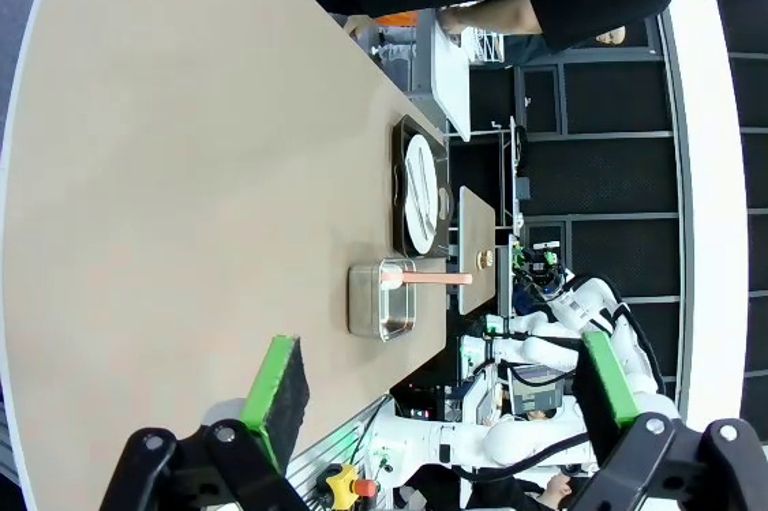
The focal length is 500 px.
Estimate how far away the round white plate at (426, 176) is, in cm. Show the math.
True span ≈ 25.6 cm
Edge pixels: (420, 135), (420, 252)
Span in the image = 252 - 135 = 117 px
Depth = focal length · true span / span in the image = 500 · 25.6 / 117 = 109.4 cm
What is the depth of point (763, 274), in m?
3.453
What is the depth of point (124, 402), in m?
0.297
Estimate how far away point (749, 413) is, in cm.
333.1
